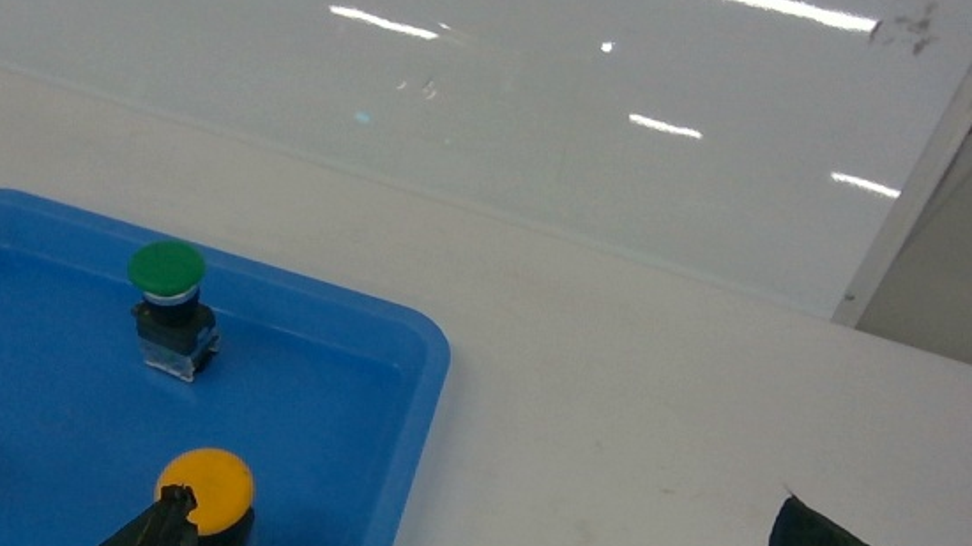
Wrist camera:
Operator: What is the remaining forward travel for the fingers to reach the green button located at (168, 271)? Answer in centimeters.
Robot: 25.0cm
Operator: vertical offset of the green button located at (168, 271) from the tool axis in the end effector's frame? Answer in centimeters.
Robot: down 6.5cm
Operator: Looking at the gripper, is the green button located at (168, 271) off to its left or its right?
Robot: left
